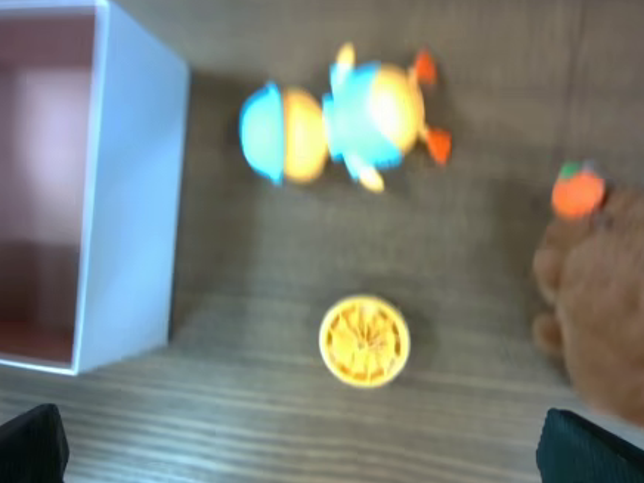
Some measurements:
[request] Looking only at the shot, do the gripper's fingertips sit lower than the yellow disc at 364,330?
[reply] yes
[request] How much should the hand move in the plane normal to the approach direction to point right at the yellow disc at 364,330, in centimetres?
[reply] 3.2 to the right and 8.1 down
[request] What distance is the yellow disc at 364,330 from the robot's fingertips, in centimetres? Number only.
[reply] 18.0
